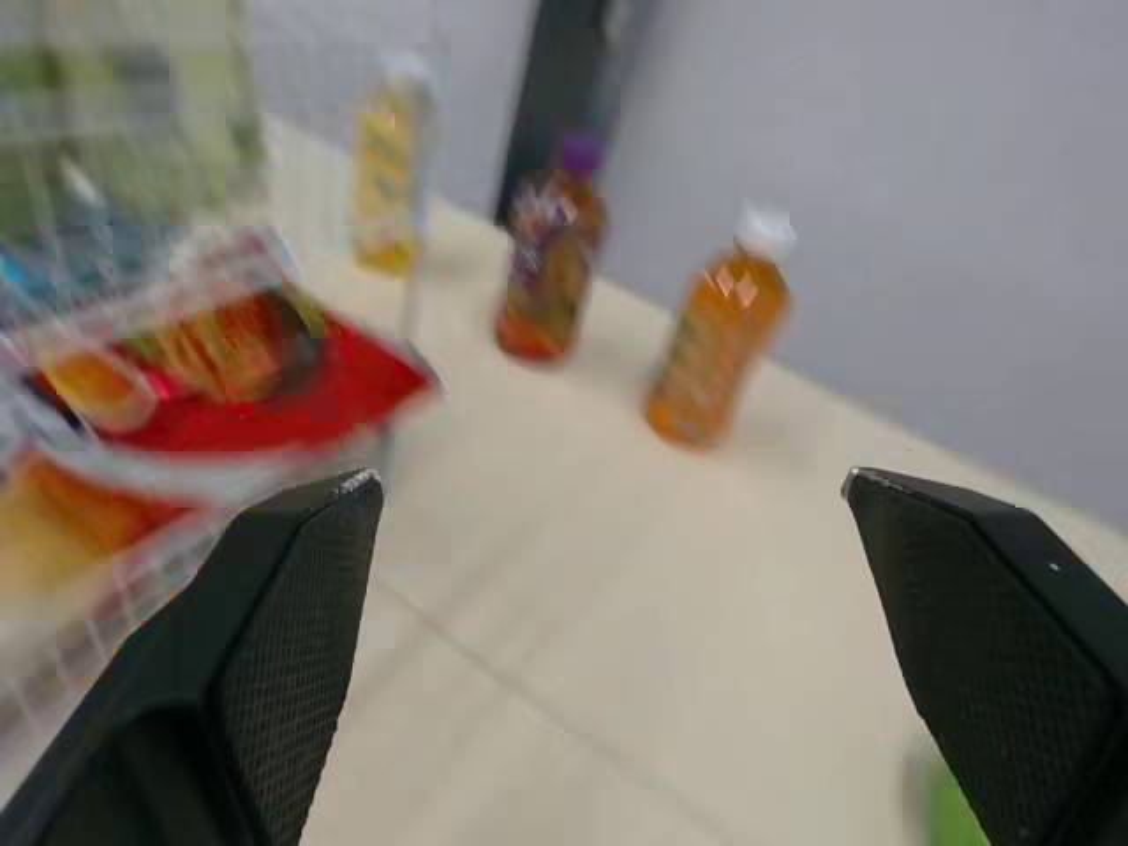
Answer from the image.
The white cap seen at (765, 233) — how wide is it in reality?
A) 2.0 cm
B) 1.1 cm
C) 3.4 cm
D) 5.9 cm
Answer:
C
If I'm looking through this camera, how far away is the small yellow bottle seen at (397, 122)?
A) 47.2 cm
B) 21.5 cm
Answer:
A
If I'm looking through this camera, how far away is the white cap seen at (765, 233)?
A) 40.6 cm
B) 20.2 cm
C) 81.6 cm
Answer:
A
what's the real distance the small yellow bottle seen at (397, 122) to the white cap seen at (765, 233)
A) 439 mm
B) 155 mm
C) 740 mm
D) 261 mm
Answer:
D
